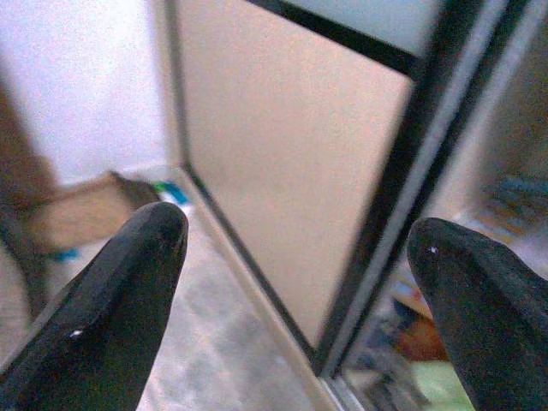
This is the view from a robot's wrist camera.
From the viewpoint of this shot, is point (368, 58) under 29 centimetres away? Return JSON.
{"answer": false}
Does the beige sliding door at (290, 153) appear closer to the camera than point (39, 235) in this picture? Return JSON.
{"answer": true}
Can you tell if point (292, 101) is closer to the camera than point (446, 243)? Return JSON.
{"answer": false}
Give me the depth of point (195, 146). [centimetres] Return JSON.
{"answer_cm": 97.6}
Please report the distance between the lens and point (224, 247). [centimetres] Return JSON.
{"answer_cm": 94.7}
